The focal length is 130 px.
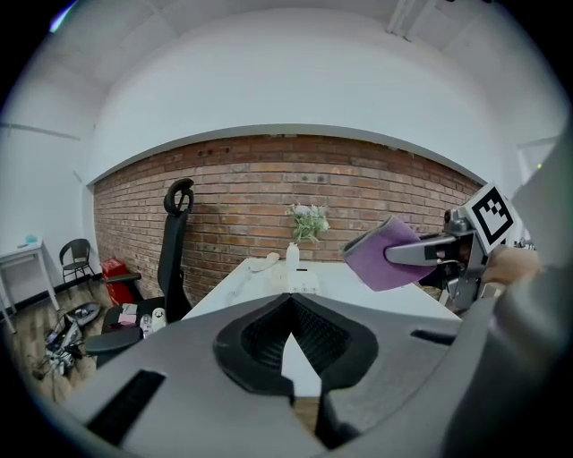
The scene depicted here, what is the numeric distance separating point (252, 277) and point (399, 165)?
101.2cm

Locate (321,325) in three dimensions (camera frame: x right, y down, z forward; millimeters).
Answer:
(20, 58, 69)

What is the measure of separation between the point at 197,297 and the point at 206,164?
92.5cm

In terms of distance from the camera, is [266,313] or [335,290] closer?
[266,313]

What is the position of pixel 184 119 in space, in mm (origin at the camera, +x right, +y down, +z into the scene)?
(-595, -631, 540)

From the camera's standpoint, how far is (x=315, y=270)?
625 millimetres

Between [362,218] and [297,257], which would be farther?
[362,218]

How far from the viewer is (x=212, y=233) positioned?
752 millimetres

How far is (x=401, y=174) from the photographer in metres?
0.64

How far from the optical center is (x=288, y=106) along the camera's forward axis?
511 millimetres

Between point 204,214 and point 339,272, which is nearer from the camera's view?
point 339,272

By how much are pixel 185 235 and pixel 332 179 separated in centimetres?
96.5

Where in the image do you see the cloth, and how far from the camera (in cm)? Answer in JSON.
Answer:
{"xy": [380, 253], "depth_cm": 19.2}

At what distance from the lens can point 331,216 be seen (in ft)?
2.30

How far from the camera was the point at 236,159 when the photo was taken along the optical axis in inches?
27.30

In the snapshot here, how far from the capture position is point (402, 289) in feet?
1.36

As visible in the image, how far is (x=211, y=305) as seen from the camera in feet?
1.09

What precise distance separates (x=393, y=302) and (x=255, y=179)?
0.82m

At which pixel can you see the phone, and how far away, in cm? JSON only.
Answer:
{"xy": [300, 282], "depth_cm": 40.8}
